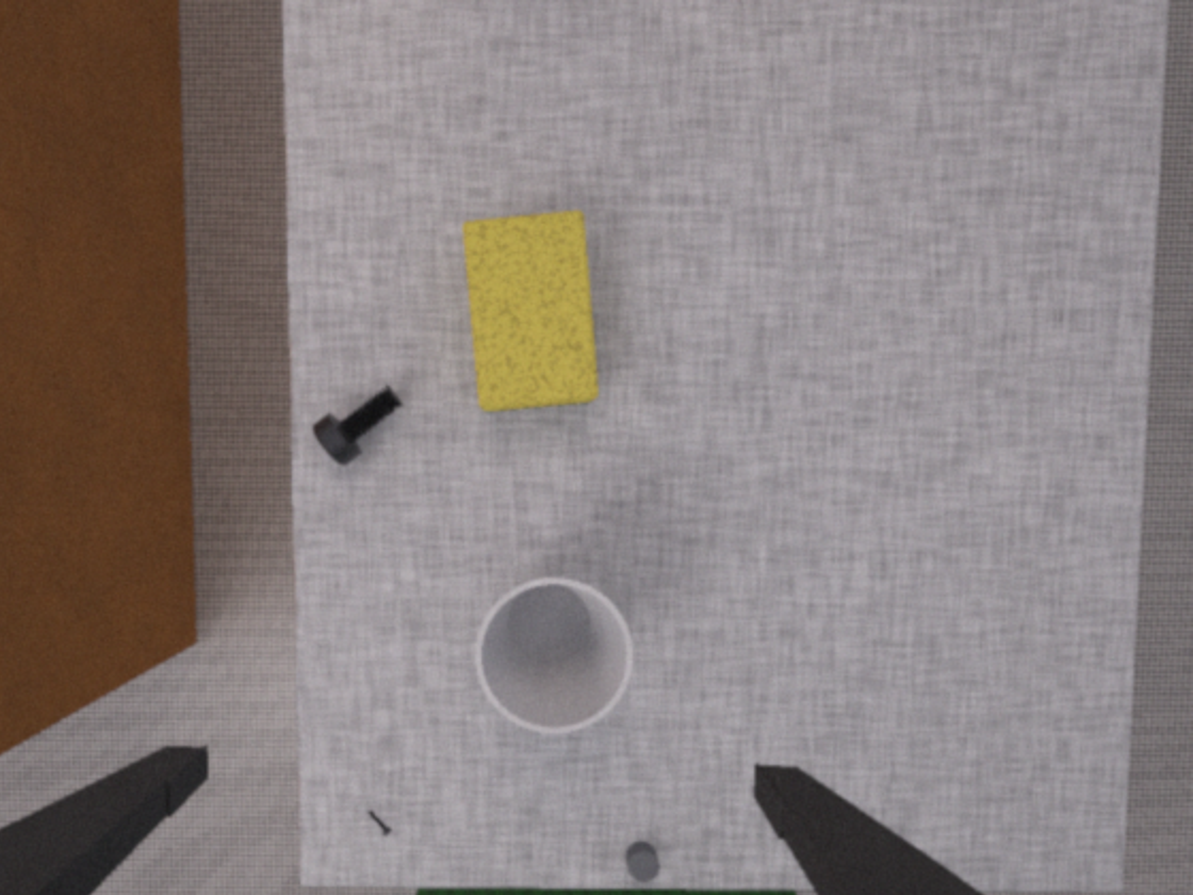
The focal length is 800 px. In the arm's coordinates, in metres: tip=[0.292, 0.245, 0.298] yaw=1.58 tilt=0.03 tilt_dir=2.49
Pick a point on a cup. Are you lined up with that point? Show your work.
Cup: pixel (554, 655)
Going straight down, the gripper lands at: (509, 556)
Offset right in the image ≈ 0.028 m
Offset up in the image ≈ -0.060 m
Image right, in the arm's axes = (cos(yaw), sin(yaw)) = (cos(1.58), sin(1.58)) = (-0.009, 1.000)
Image up, in the arm's axes = (-sin(yaw), cos(yaw)) = (-1.000, -0.009)
Move = offset right * image right + offset up * image up = 0.028 * (-0.009, 1.000) + (-0.060) * (-1.000, -0.009) = (0.060, 0.029) m
New position = tip + move = (0.292, 0.245) + (0.060, 0.029) = (0.352, 0.274) m
Length of the move = sqrt(0.060^2 + 0.029^2) = 0.067 m
Lined up (within 0.02 m)? 0.067 >= 0.02, so no
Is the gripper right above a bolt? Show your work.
Bolt: pixel (354, 427)
Going straight down, the gripper lands at: (509, 556)
Offset right in the image ≈ -0.091 m
Offset up in the image ≈ 0.076 m
Image right, in the arm's axes = (cos(yaw), sin(yaw)) = (cos(1.58), sin(1.58)) = (-0.009, 1.000)
Image up, in the arm's axes = (-sin(yaw), cos(yaw)) = (-1.000, -0.009)
Move = offset right * image right + offset up * image up = -0.091 * (-0.009, 1.000) + 0.076 * (-1.000, -0.009) = (-0.075, -0.092) m
New position = tip + move = (0.292, 0.245) + (-0.075, -0.092) = (0.217, 0.153) m
Length of the move = sqrt((-0.075)^2 + (-0.092)^2) = 0.119 m
Lined up (within 0.02 m)? 0.119 >= 0.02, so no
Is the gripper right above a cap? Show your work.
Cap: pixel (642, 861)
Going straight down, the gripper lands at: (509, 556)
Offset right in the image ≈ 0.083 m
Offset up in the image ≈ -0.184 m
Image right, in the arm's axes = (cos(yaw), sin(yaw)) = (cos(1.58), sin(1.58)) = (-0.009, 1.000)
Image up, in the arm's axes = (-sin(yaw), cos(yaw)) = (-1.000, -0.009)
Move = offset right * image right + offset up * image up = 0.083 * (-0.009, 1.000) + (-0.184) * (-1.000, -0.009) = (0.183, 0.085) m
New position = tip + move = (0.292, 0.245) + (0.183, 0.085) = (0.475, 0.330) m
Length of the move = sqrt(0.183^2 + 0.085^2) = 0.202 m
Lined up (within 0.02 m)? 0.202 >= 0.02, so no
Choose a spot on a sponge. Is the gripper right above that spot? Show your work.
Sponge: pixel (531, 312)
Going straight down, the gripper lands at: (509, 556)
Offset right in the image ≈ 0.010 m
Offset up in the image ≈ 0.140 m
Image right, in the arm's axes = (cos(yaw), sin(yaw)) = (cos(1.58), sin(1.58)) = (-0.009, 1.000)
Image up, in the arm's axes = (-sin(yaw), cos(yaw)) = (-1.000, -0.009)
Move = offset right * image right + offset up * image up = 0.010 * (-0.009, 1.000) + 0.140 * (-1.000, -0.009) = (-0.140, 0.009) m
New position = tip + move = (0.292, 0.245) + (-0.140, 0.009) = (0.152, 0.254) m
Length of the move = sqrt((-0.140)^2 + 0.009^2) = 0.140 m
Lined up (within 0.02 m)? 0.140 >= 0.02, so no
